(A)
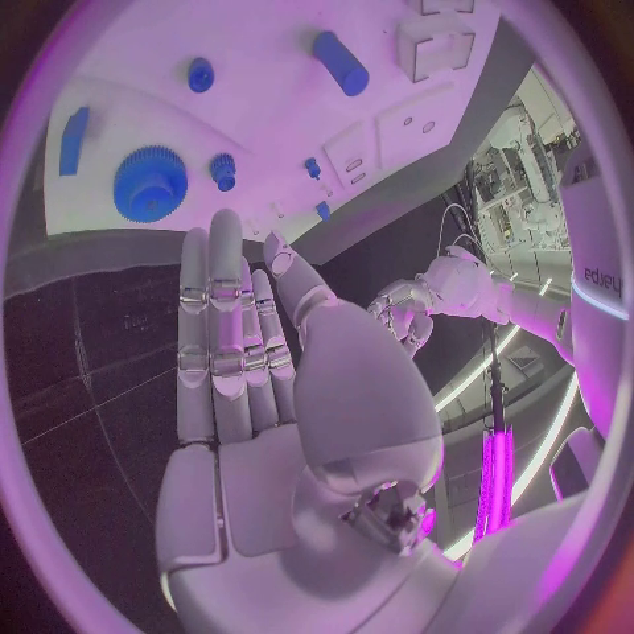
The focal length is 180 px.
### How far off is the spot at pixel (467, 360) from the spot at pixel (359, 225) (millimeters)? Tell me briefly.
~1327 millimeters

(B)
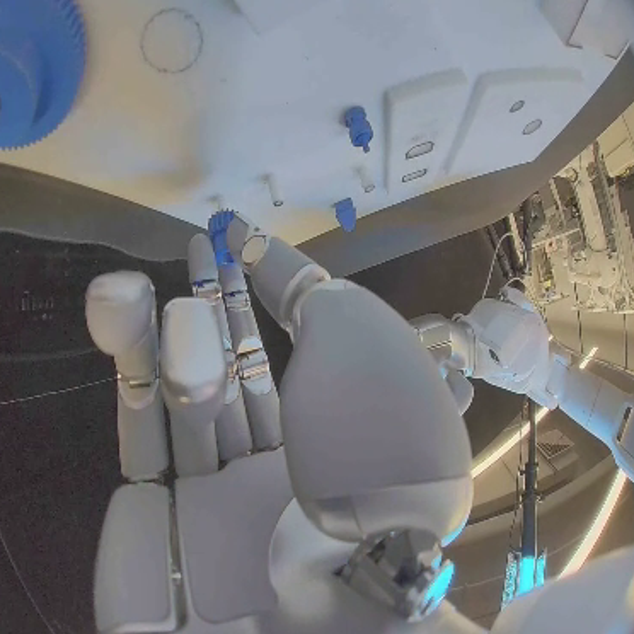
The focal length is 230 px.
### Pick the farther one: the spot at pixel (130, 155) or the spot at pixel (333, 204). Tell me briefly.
Probably the spot at pixel (333, 204).

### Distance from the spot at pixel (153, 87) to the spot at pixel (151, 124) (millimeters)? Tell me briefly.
roughly 18 millimeters

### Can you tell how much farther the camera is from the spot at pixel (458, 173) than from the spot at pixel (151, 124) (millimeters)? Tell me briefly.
That's about 132 millimeters.

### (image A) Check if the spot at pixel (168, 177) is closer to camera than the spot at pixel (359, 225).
Yep.

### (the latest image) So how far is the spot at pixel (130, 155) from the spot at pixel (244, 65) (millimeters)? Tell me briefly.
Looks like 71 millimeters.

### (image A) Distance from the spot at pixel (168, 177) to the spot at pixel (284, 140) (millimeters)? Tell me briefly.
About 104 millimeters apart.

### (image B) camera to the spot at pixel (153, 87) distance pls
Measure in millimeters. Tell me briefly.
Close to 60 millimeters.

